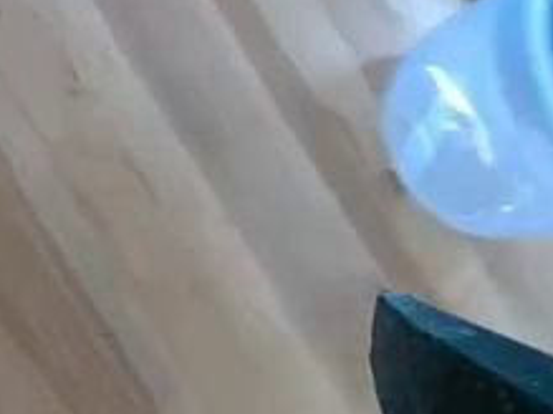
- Please report the distance between the lens and point (107,180). Use centimeters. Tell me briefly.
- From the viewpoint of this photo, point (107,180) is 26.0 centimeters away.
- Guess how far point (455,54) is from the lens. Use centimeters. Tell me briefly.
- Point (455,54) is at a depth of 29.7 centimeters.
- Point (455,54) is how far from point (165,84)? Use centimeters. Tell me briefly.
- The distance separating point (165,84) and point (455,54) is roughly 9.9 centimeters.
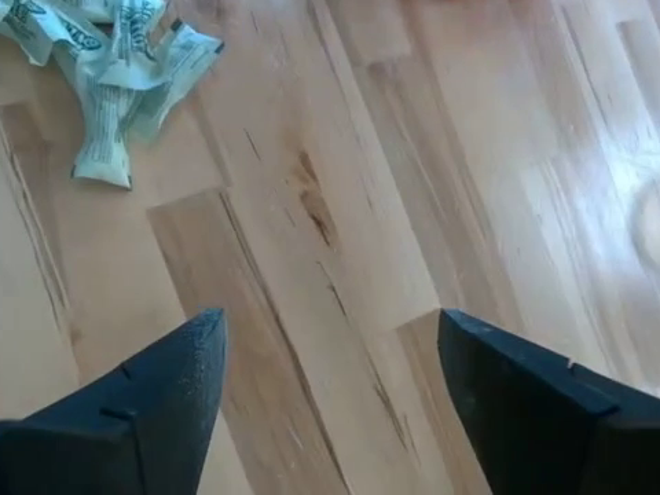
- Please report the distance between the lens and point (120,118). Use centimeters. Tell me briefly.
- From the viewpoint of this photo, point (120,118) is 19.0 centimeters away.
- Guess how far point (620,164) is from the lens. Use centimeters. Tell me briefly.
- Point (620,164) is at a depth of 32.4 centimeters.
- Point (539,110) is how far from point (593,187)? Use centimeters. Tell me briefly.
- The distance separating point (593,187) and point (539,110) is roughly 6.4 centimeters.
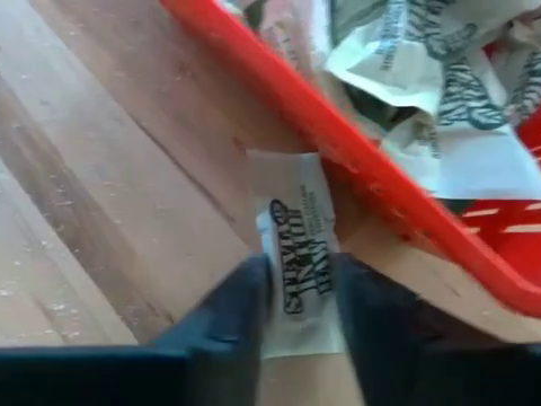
- Please report the distance between the lens and point (112,46). Use centimeters. Tell me briefly.
- From the viewpoint of this photo, point (112,46) is 12.2 centimeters away.
- Guess how far point (50,53) is from the lens. Use centimeters. Tell me briefly.
- Point (50,53) is at a depth of 12.3 centimeters.
- Point (467,312) is how far from point (72,343)? Use centimeters. Tell me briefly.
- The distance separating point (72,343) and point (467,312) is roughly 10.9 centimeters.
